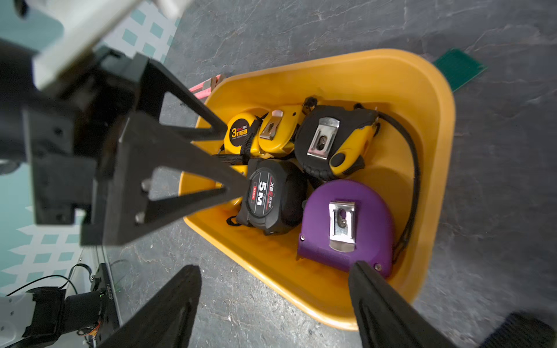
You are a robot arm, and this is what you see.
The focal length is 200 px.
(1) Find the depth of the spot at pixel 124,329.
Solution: 59 millimetres
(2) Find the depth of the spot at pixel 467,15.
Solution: 160 millimetres
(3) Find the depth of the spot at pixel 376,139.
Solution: 181 millimetres
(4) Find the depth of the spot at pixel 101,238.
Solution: 102 millimetres
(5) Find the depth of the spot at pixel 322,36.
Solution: 246 millimetres
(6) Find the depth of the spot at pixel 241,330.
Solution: 219 millimetres
